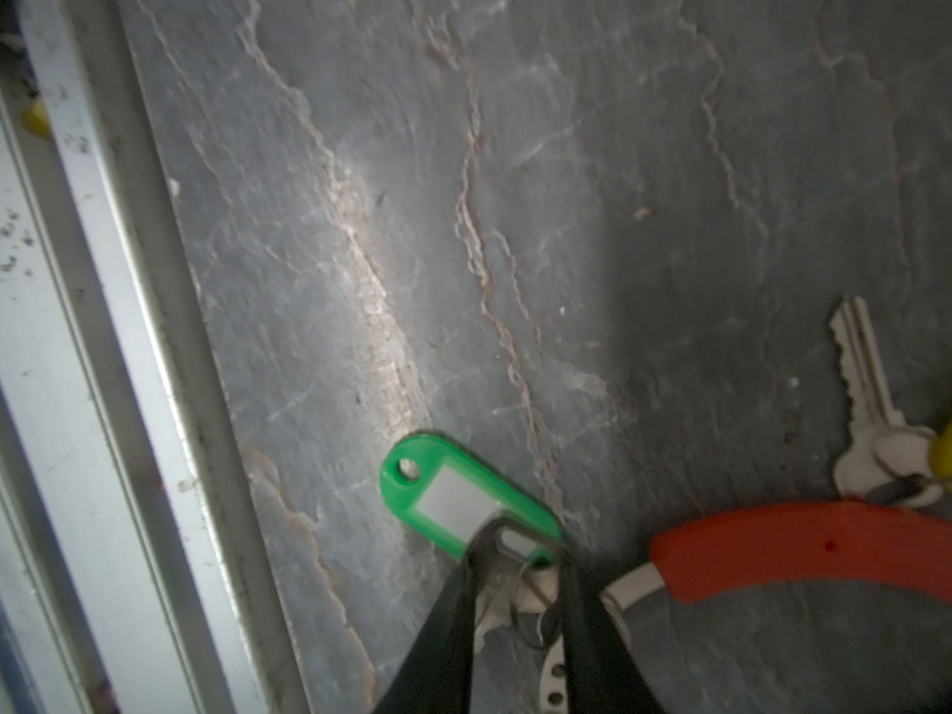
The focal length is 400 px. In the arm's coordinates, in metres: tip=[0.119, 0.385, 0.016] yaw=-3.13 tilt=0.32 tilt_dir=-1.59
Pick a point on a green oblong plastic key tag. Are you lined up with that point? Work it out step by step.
Green oblong plastic key tag: pixel (462, 494)
Where the gripper would land: (515, 576)
Gap right in the picture ≈ -0.013 m
Gap up in the picture ≈ 0.019 m
Picture right, in the arm's axes = (cos(yaw), sin(yaw)) = (cos(-3.13), sin(-3.13)) = (-1.000, -0.012)
Picture up, in the arm's axes = (-sin(yaw), cos(yaw)) = (0.012, -1.000)
Move = gap right × picture right + gap up × picture up = -0.013 × (-1.000, -0.012) + 0.019 × (0.012, -1.000) = (0.013, -0.019) m
Goal = tip + move = (0.119, 0.385) + (0.013, -0.019) = (0.132, 0.366) m
Length of the move = √(0.013² + (-0.019)²) = 0.023 m
Lined up (within 0.02 m)? 0.023 ≥ 0.02, so no
